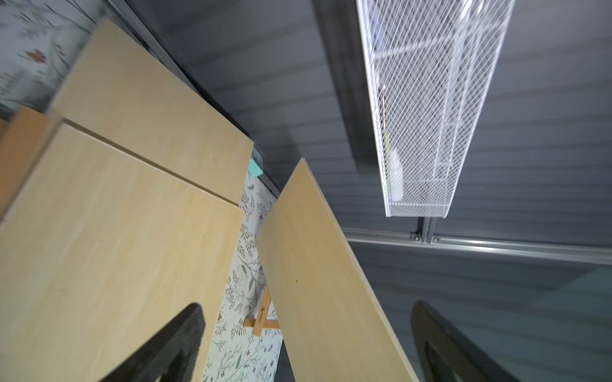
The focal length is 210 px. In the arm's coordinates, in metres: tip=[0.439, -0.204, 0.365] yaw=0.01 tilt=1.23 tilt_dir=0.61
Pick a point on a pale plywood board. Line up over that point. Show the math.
Pale plywood board: at (122, 96)
Where the gripper would land: (29, 257)
Error right in the image: about 0.063 m
Error up in the image: about 0.185 m
Image right, in the arm's axes = (cos(yaw), sin(yaw)) = (cos(0.01), sin(0.01)) = (1.000, 0.010)
Image up, in the arm's axes = (-sin(yaw), cos(yaw)) = (-0.010, 1.000)
Move = error right * image right + error up * image up = 0.063 * (1.000, 0.010) + 0.185 * (-0.010, 1.000) = (0.061, 0.186) m
Goal = tip + move = (0.439, -0.204) + (0.061, 0.186) = (0.500, -0.018) m
Length of the move = sqrt(0.061^2 + 0.186^2) = 0.196 m
Already lined up (within 0.02 m)? 0.196 >= 0.02, so no
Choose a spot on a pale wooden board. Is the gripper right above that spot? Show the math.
Pale wooden board: at (118, 242)
Where the gripper would land: (29, 257)
Error right in the image: about 0.070 m
Error up in the image: about 0.006 m
Image right, in the arm's axes = (cos(yaw), sin(yaw)) = (cos(0.01), sin(0.01)) = (1.000, 0.010)
Image up, in the arm's axes = (-sin(yaw), cos(yaw)) = (-0.010, 1.000)
Move = error right * image right + error up * image up = 0.070 * (1.000, 0.010) + 0.006 * (-0.010, 1.000) = (0.070, 0.007) m
Goal = tip + move = (0.439, -0.204) + (0.070, 0.007) = (0.509, -0.197) m
Length of the move = sqrt(0.070^2 + 0.007^2) = 0.070 m
Lined up (within 0.02 m)? 0.070 >= 0.02, so no
